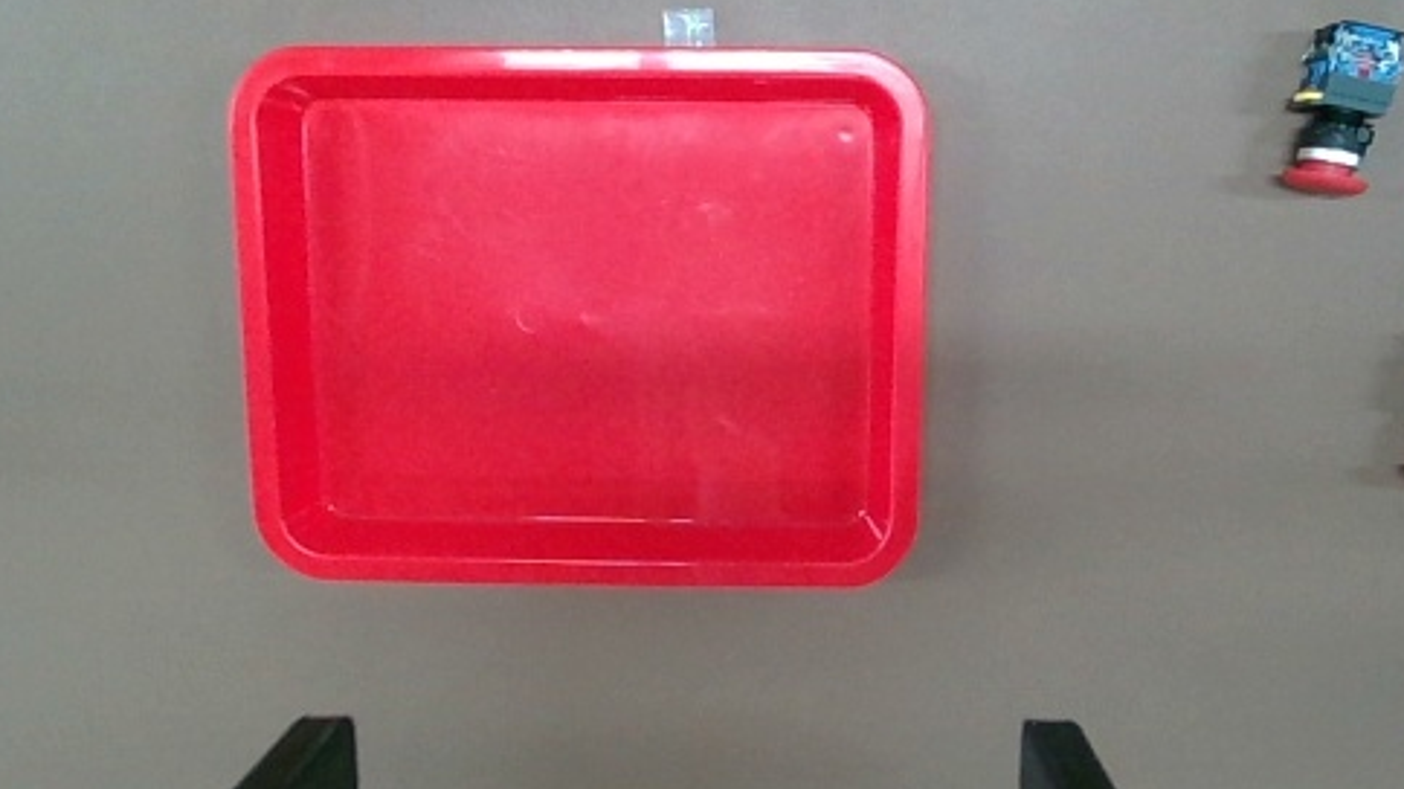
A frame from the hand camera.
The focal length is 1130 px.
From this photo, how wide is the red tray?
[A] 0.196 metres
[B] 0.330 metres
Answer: [B] 0.330 metres
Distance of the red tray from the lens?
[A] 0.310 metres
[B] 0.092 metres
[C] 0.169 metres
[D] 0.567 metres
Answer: [D] 0.567 metres
